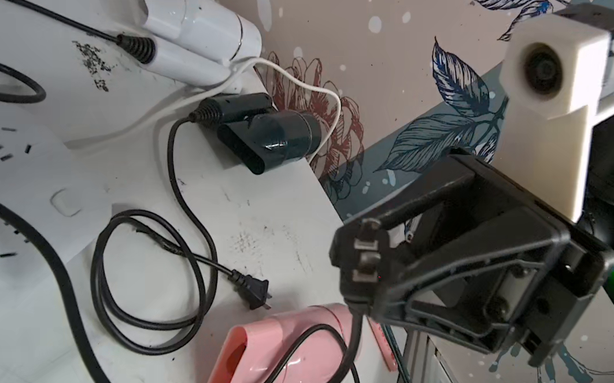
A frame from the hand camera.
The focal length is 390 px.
[request] Would you say the white blow dryer located at (192,27) sits under 0.2m away from the camera?
[reply] No
[request] camera distance: the surface at (361,37) less than the surface at (34,318)?
[reply] No
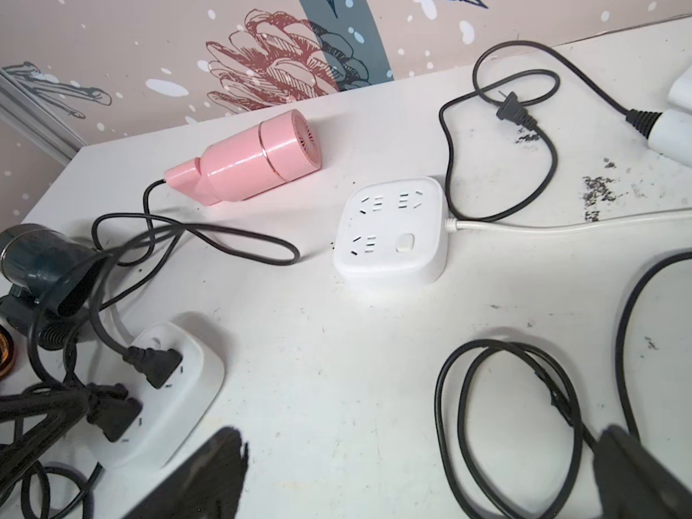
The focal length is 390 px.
[request] Would you say the surface at (534,272) sits under 0.6m away from the camera?
[reply] Yes
[request] camera distance: the surface at (578,357) less than the surface at (387,365)?
[reply] Yes
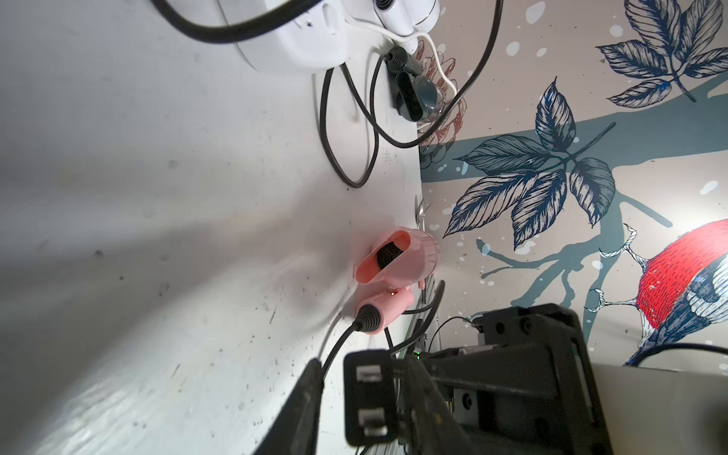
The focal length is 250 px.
[request] Would you say the pink blow dryer located at (394,260) sits under 0.6m away from the camera?
[reply] Yes
[request] camera distance: the surface at (229,369) less than the surface at (587,301)?
[reply] Yes
